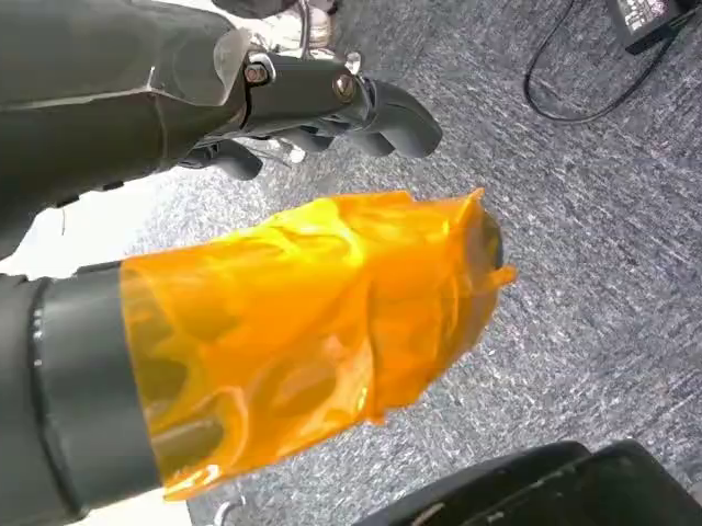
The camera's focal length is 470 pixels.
Say the depth of the surface at (601, 466). (in centimeters) Reply in plain English.
Answer: I'd say 6.4 centimeters.
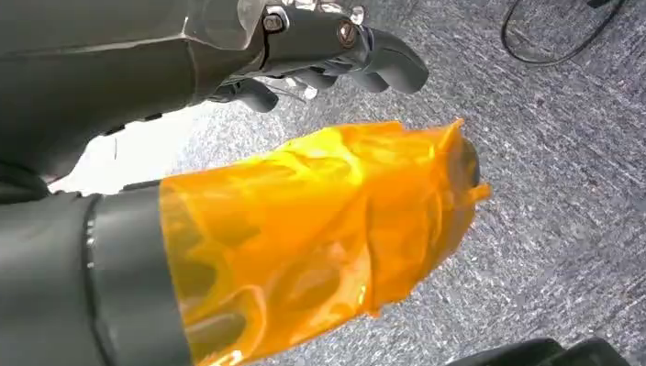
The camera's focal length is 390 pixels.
Say the depth of the surface at (344, 356). (in centimeters) Reply in plain English.
Answer: I'd say 80.6 centimeters.
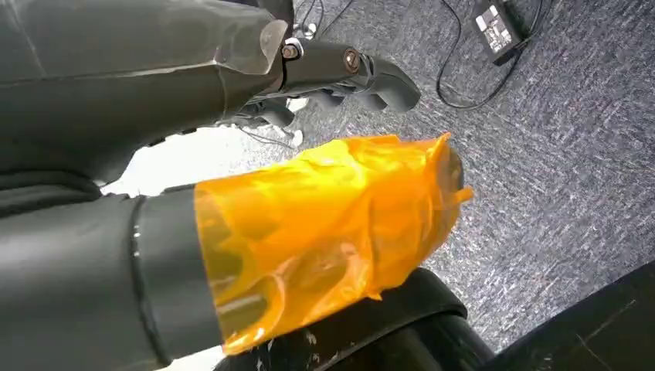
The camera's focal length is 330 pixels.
Say the depth of the surface at (539, 97). (in centimeters) Reply in plain English.
Answer: I'd say 51.0 centimeters.
